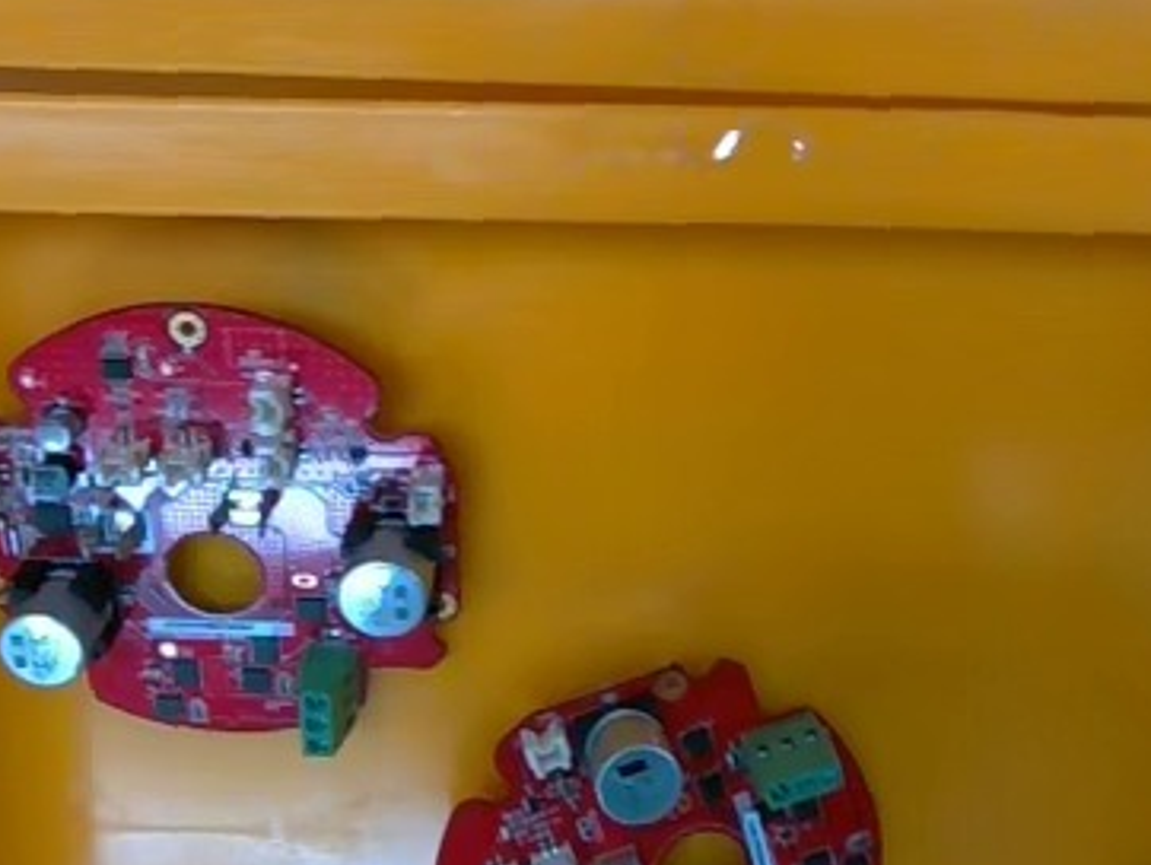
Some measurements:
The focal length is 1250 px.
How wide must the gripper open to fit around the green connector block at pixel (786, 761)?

17mm.

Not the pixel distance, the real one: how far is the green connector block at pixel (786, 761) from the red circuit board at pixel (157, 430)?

132mm.

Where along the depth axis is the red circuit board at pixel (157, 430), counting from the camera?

221mm.

